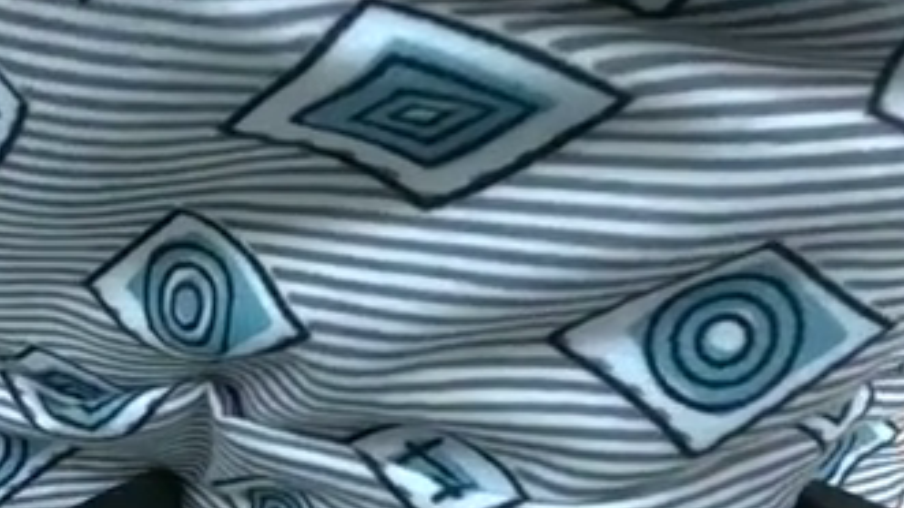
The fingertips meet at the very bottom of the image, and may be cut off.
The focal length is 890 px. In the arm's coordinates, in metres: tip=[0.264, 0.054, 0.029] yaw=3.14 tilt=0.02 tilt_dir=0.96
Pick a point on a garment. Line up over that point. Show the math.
Garment: pixel (634, 140)
Spot straight below the gripper: (472, 504)
Offset right in the image ≈ 0.008 m
Offset up in the image ≈ 0.048 m
Image right, in the arm's axes = (cos(yaw), sin(yaw)) = (cos(3.14), sin(3.14)) = (-1.000, 0.002)
Image up, in the arm's axes = (-sin(yaw), cos(yaw)) = (-0.002, -1.000)
Move = offset right × image right + offset up × image up = 0.008 × (-1.000, 0.002) + 0.048 × (-0.002, -1.000) = (-0.008, -0.048) m
Target = tip + move = (0.264, 0.054) + (-0.008, -0.048) = (0.256, 0.006) m
Distance to move = √((-0.008)² + (-0.048)²) = 0.049 m
Lined up already (within 0.02 m)? 0.049 ≥ 0.02, so no
